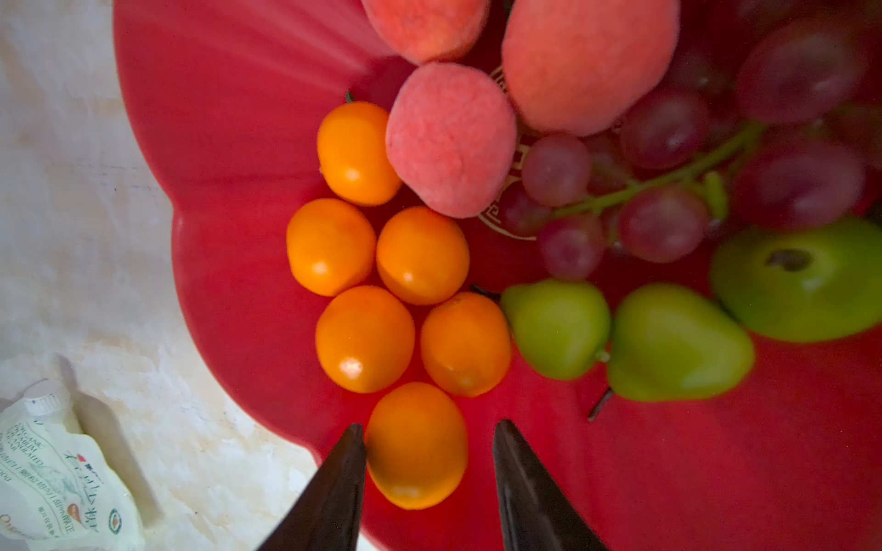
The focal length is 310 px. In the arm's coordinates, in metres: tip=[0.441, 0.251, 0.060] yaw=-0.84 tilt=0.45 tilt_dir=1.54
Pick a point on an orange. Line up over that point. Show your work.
Orange: at (415, 435)
Where the gripper would land: (426, 438)
Error right in the image ≈ 0.002 m
Error up in the image ≈ 0.011 m
Image right, in the arm's axes = (cos(yaw), sin(yaw)) = (cos(-0.84), sin(-0.84)) = (0.667, -0.745)
Image up, in the arm's axes = (-sin(yaw), cos(yaw)) = (0.745, 0.667)
Move = error right × image right + error up × image up = 0.002 × (0.667, -0.745) + 0.011 × (0.745, 0.667) = (0.010, 0.006) m
Target = tip + move = (0.441, 0.251) + (0.010, 0.006) = (0.451, 0.257) m
Distance to move = √(0.010² + 0.006²) = 0.012 m
Lined up before the move (within 0.02 m)? 0.012 < 0.02, so yes
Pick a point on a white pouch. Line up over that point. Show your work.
White pouch: at (65, 500)
Where the gripper would land: (426, 438)
Error right in the image ≈ -0.348 m
Error up in the image ≈ -0.172 m
Image right, in the arm's axes = (cos(yaw), sin(yaw)) = (cos(-0.84), sin(-0.84)) = (0.667, -0.745)
Image up, in the arm's axes = (-sin(yaw), cos(yaw)) = (0.745, 0.667)
Move = error right × image right + error up × image up = -0.348 × (0.667, -0.745) + (-0.172) × (0.745, 0.667) = (-0.360, 0.145) m
Target = tip + move = (0.441, 0.251) + (-0.360, 0.145) = (0.081, 0.396) m
Distance to move = √((-0.360)² + 0.145²) = 0.388 m
Lined up before the move (within 0.02 m)? 0.388 ≥ 0.02, so no
